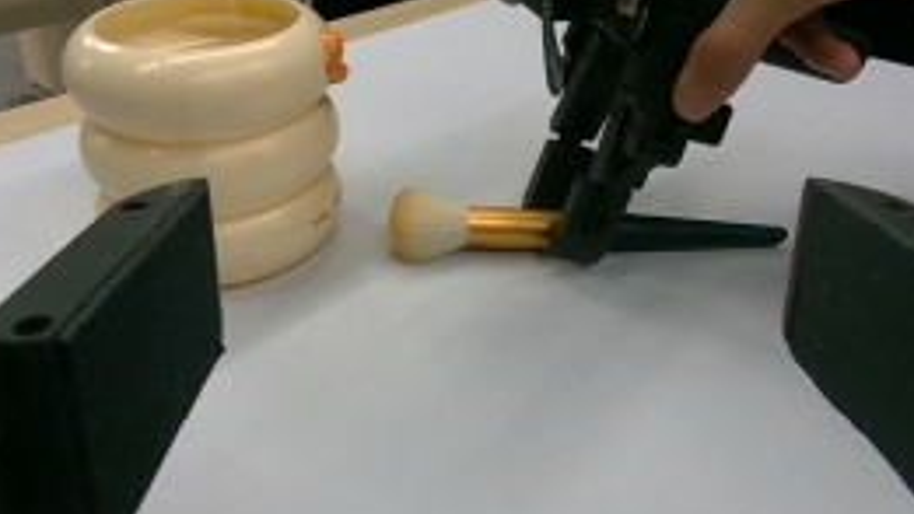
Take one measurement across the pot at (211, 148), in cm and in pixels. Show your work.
Real size ≈ 9.6 cm
Opposite edges: (82, 136), (337, 136)
Apparent size = 337 - 82 = 255 px
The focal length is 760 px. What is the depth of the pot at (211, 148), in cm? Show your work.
Distance = focal length * real size / apparent size = 760 * 9.6 / 255 = 28.6 cm
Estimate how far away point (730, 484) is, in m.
0.23
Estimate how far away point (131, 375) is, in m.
0.08
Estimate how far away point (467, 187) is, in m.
0.39
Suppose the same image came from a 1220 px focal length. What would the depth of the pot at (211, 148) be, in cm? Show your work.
Distance = focal length * real size / apparent size = 1220 * 9.6 / 255 = 45.9 cm
